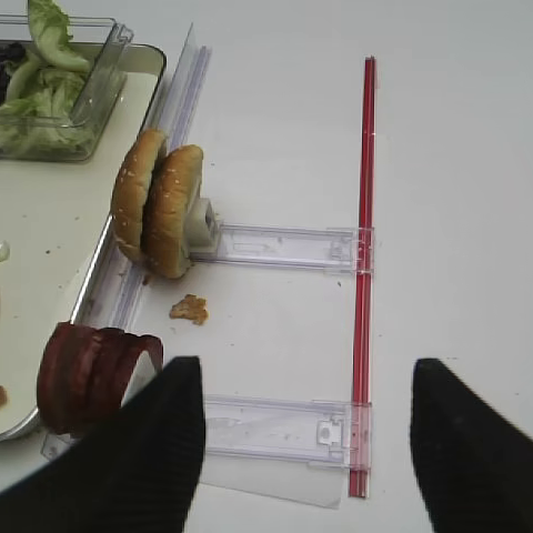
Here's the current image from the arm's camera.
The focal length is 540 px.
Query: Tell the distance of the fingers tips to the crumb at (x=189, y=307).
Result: 10.6 in.
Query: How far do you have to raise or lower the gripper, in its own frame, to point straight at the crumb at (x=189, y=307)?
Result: Down by 4.0 in.
